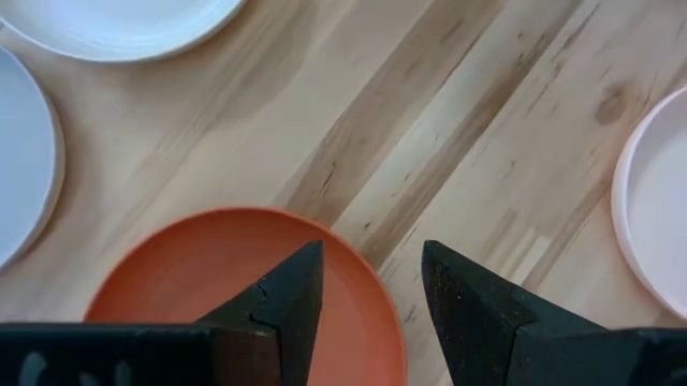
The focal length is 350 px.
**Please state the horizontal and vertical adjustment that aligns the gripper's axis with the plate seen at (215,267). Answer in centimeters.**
9.8 centimeters left, 7.0 centimeters down

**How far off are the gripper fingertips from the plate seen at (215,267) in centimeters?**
16.0 centimeters

